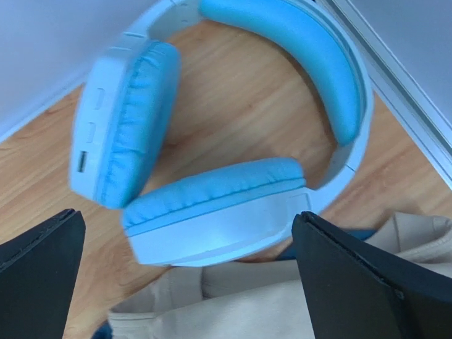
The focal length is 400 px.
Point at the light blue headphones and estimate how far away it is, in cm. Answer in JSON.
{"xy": [212, 217], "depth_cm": 22.2}
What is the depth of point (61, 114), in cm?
33.8
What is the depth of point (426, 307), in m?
0.065
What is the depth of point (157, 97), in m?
0.241
